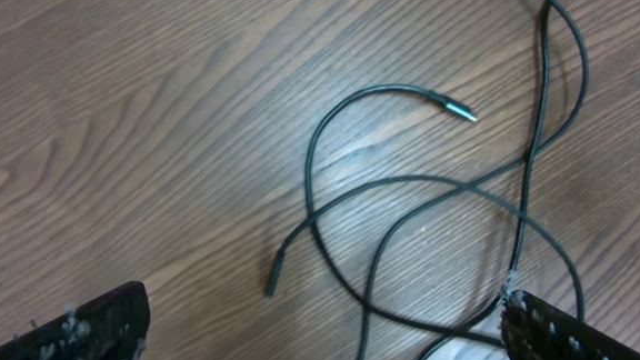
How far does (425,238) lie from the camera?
272 millimetres

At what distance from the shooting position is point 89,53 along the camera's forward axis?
0.908 ft

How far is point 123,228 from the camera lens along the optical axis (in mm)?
268

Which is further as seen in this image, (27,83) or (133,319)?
(27,83)

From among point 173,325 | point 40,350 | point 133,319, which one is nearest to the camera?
point 40,350

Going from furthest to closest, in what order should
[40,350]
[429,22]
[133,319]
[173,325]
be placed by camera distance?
[429,22], [173,325], [133,319], [40,350]

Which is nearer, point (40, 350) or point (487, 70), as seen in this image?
point (40, 350)

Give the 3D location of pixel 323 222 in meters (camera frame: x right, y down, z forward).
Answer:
(0.003, 0.032, 0.271)

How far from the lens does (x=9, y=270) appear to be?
26.4cm

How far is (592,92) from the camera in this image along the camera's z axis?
0.283 m

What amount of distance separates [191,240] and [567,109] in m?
0.311

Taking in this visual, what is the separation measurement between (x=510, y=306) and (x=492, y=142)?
0.215 m

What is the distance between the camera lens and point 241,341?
26.4 centimetres

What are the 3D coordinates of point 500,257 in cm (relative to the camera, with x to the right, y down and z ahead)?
(13.9, 5.9, 27.2)

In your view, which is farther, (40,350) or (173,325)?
(173,325)

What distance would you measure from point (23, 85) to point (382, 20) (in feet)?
0.908

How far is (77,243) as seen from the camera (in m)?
0.267

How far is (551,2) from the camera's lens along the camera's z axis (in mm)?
278

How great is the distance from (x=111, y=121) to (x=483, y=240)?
296 millimetres

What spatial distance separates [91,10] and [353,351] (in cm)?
32.6

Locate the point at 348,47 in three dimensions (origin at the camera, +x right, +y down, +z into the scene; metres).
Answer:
(0.022, -0.104, 0.281)

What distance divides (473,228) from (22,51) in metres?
0.367

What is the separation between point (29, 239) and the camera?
0.266 meters
